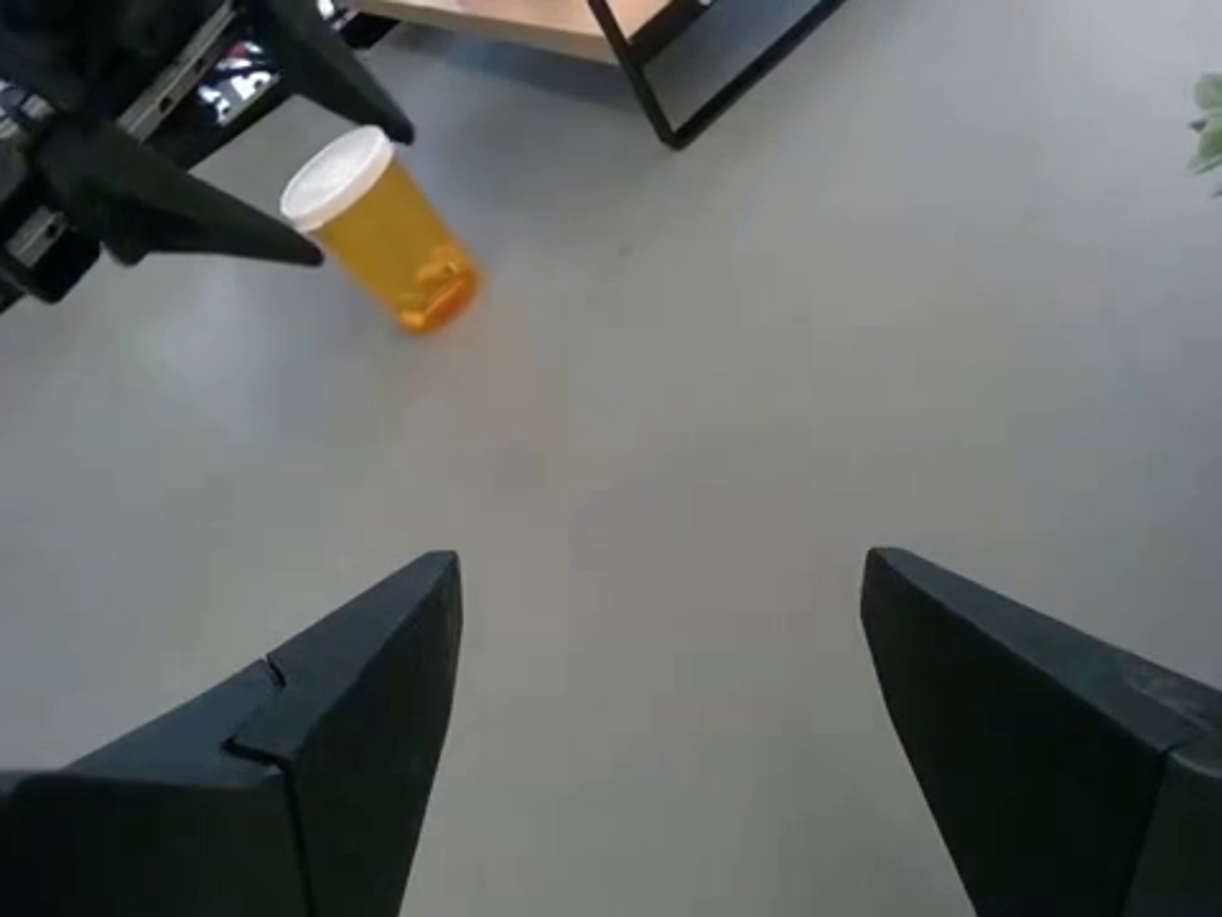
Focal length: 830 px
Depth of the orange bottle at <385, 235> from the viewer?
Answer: 11.3 inches
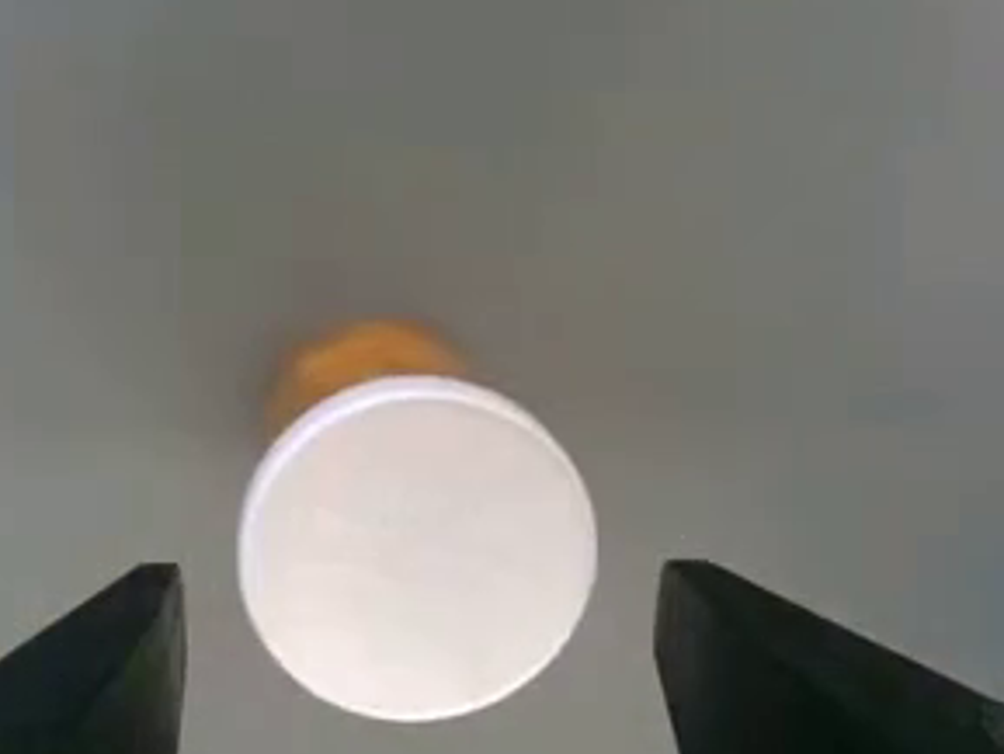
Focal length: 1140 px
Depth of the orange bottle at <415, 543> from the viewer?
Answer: 5.7 inches
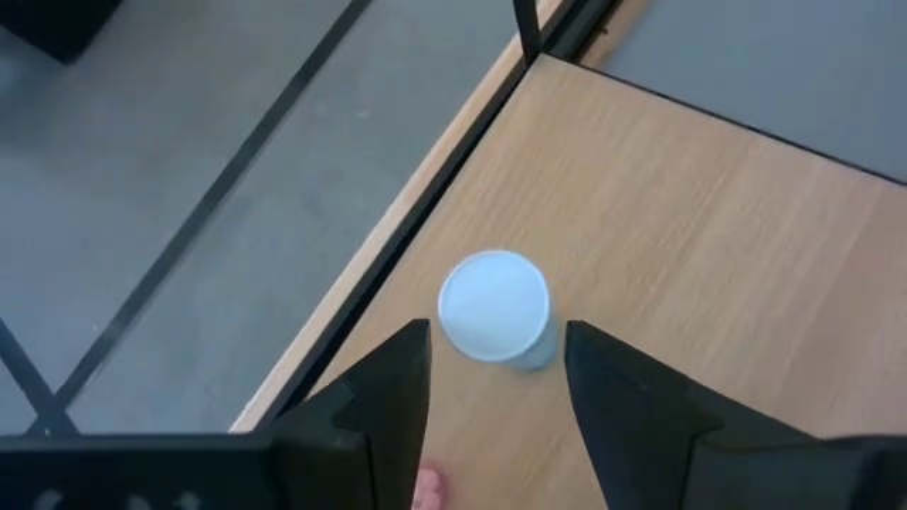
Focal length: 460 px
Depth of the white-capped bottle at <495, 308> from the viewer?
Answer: 4.1 inches
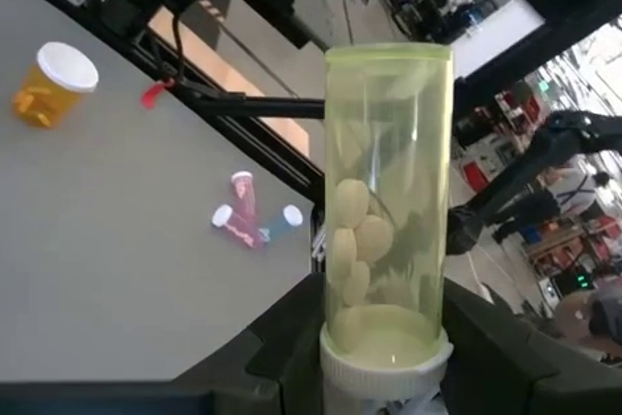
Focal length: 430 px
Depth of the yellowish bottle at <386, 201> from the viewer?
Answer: 3.0 inches
